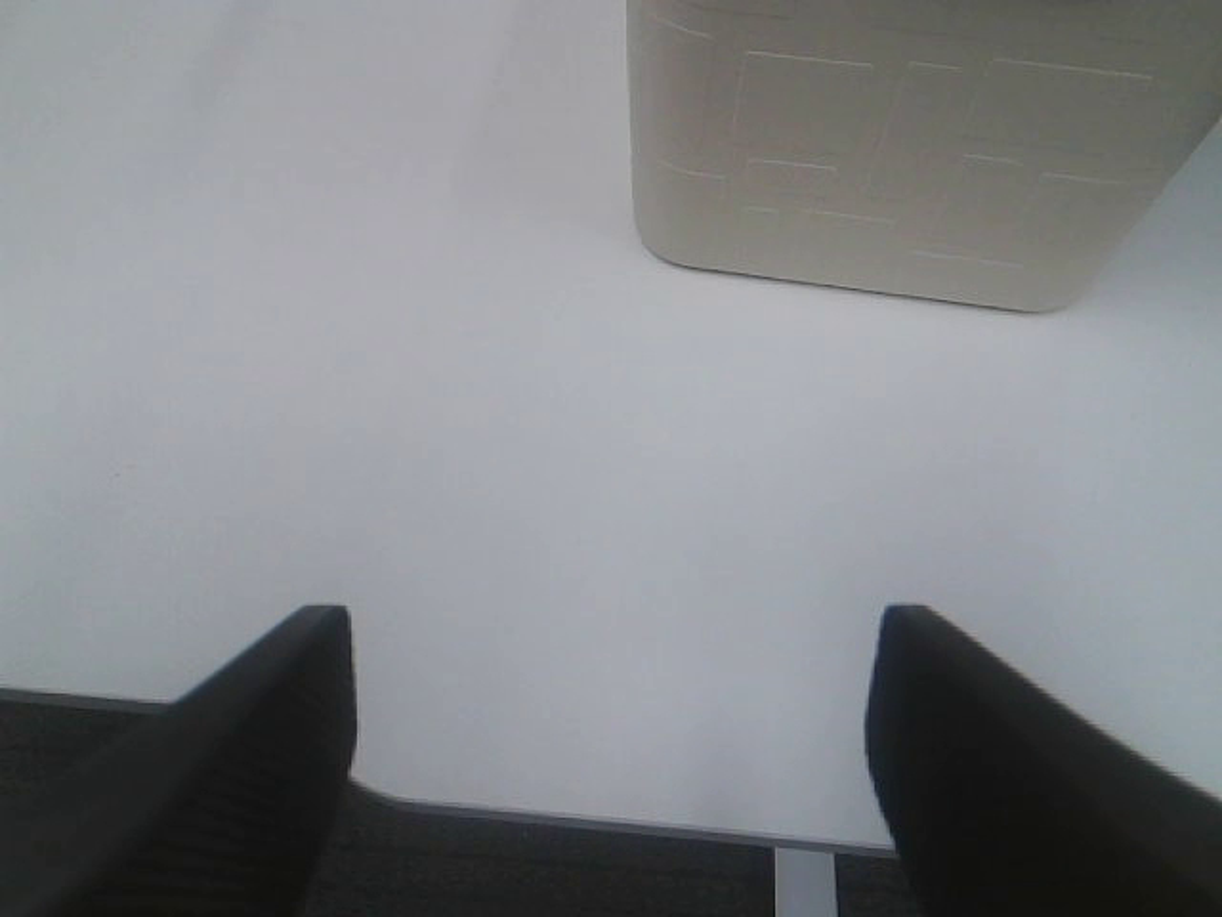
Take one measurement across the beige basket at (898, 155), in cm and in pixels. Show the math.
Actual size ≈ 19.6 cm
Edge pixels: (632, 156), (1190, 156)
Size in the image = 1190 - 632 = 558 px
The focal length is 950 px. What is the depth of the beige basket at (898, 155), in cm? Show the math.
Distance from the camera = focal length · actual size / size in the image = 950 · 19.6 / 558 = 33.4 cm
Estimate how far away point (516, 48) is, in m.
0.518
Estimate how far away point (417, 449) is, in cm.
37.1
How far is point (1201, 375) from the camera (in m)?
0.398
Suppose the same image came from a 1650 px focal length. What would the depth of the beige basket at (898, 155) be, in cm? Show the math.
Distance from the camera = focal length · actual size / size in the image = 1650 · 19.6 / 558 = 58.0 cm
